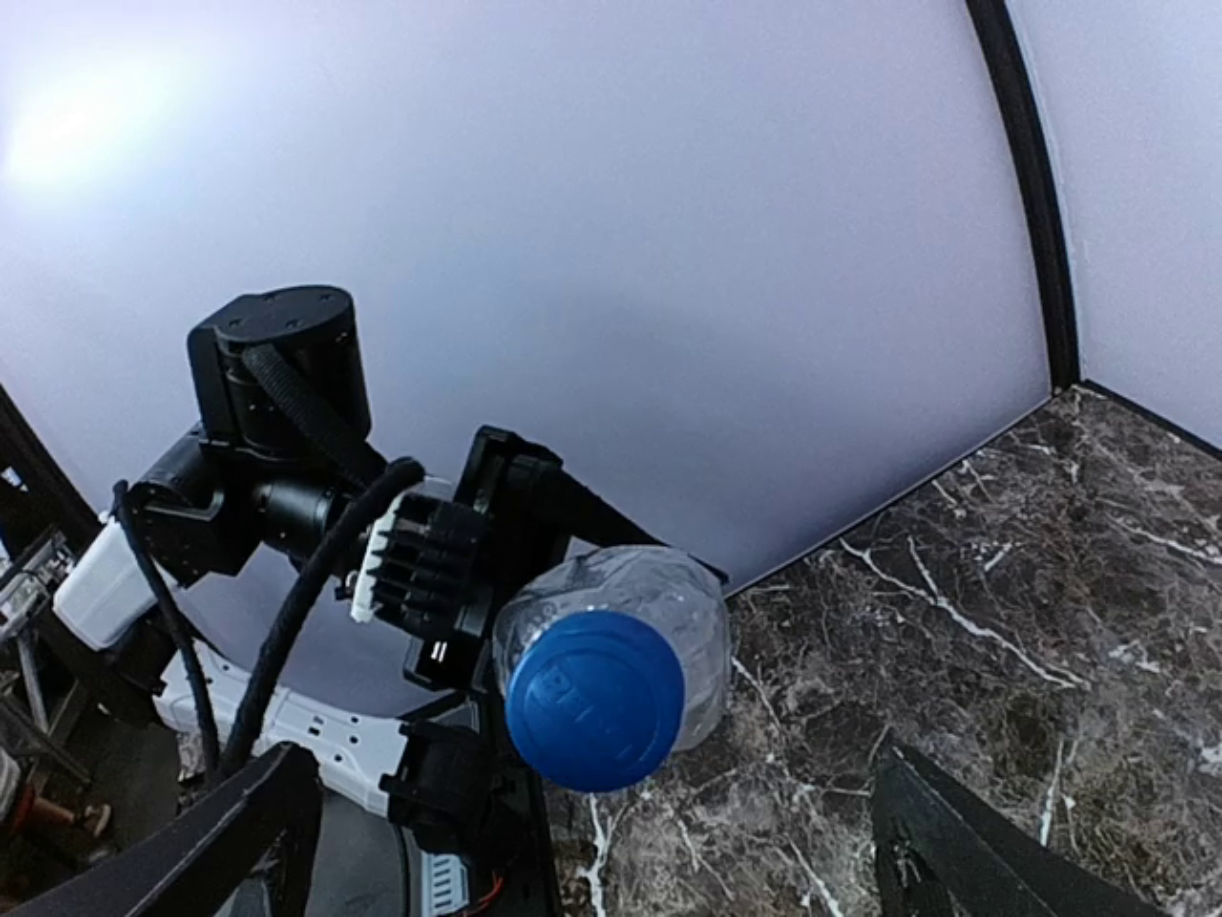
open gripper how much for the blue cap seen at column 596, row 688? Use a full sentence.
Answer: Side to side, the width of the blue cap seen at column 596, row 688 is about 2.9 centimetres.
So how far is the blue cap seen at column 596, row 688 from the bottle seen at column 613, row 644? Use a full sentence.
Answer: From the blue cap seen at column 596, row 688 to the bottle seen at column 613, row 644 it is 0.8 centimetres.
